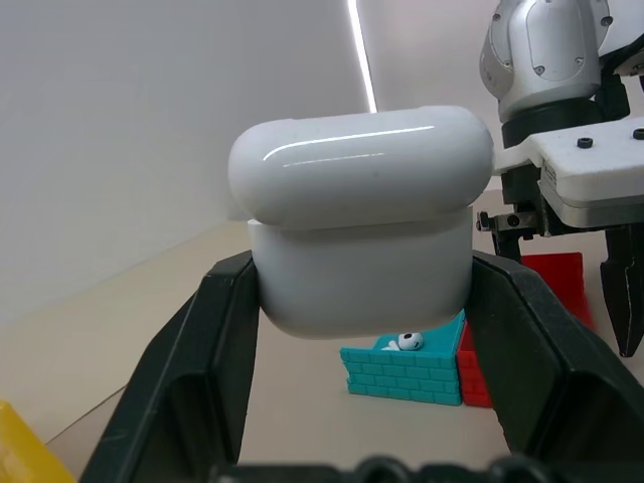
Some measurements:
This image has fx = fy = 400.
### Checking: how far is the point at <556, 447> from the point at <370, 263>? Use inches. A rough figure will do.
2

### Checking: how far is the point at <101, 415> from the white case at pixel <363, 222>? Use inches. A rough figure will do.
12

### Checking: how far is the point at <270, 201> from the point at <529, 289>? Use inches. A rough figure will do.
2

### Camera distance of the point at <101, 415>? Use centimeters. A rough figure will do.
29

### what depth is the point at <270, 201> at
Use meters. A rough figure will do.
0.07

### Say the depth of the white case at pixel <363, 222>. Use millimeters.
79

